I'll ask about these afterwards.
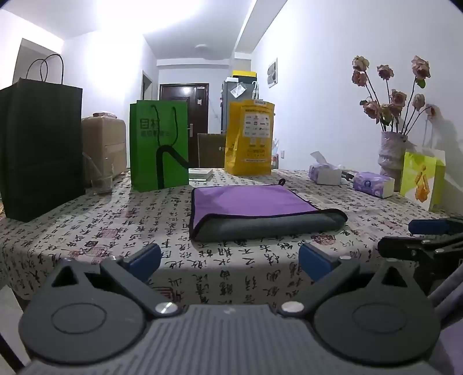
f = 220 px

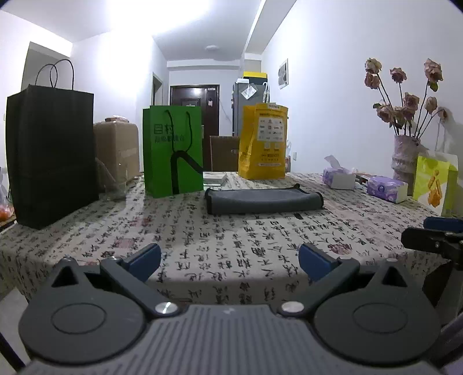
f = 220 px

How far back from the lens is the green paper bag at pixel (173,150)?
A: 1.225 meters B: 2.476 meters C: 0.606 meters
C: 0.606 meters
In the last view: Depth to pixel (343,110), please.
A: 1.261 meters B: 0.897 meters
A: 1.261 meters
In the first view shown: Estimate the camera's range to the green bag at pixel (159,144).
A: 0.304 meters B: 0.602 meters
B: 0.602 meters
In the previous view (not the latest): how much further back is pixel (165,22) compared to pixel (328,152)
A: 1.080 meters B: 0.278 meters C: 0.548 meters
A: 1.080 meters
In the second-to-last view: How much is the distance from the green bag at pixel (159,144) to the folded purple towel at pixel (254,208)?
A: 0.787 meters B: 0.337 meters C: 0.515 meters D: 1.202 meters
B: 0.337 meters
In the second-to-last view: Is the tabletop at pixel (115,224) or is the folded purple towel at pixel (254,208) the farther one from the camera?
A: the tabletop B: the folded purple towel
B: the folded purple towel
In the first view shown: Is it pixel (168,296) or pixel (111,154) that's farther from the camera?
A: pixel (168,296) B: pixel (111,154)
B: pixel (111,154)
